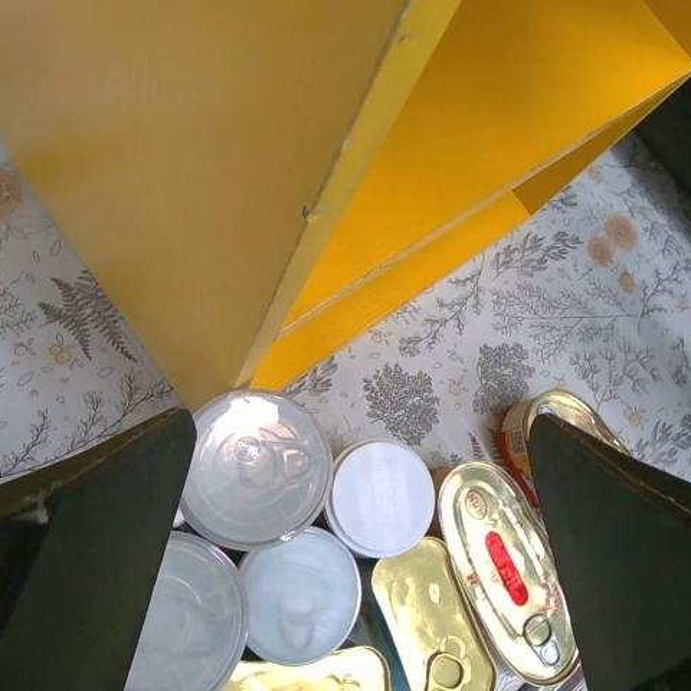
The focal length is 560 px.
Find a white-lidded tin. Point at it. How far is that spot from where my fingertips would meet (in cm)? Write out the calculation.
Where the fingertips would meet: at (353, 423), depth ~ 14.9 cm
White-lidded tin: at (259, 474), depth ~ 23.2 cm
Forward = object depth - fingertip depth = 23.2 - 14.9 = 8.3 cm
Right of the fingertips ~ -4.1 cm
Down from the fingertips ~ 3.2 cm
Distance = sqrt(forward**2 + right**2 + down**2) = sqrt(8.3**2 + (-4.1)**2 + 3.2**2) = 9.8 cm
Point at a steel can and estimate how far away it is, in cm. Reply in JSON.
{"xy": [353, 668], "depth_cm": 30.5}
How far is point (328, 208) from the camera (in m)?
0.112
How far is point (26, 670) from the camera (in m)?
0.080
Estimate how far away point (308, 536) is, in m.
0.297
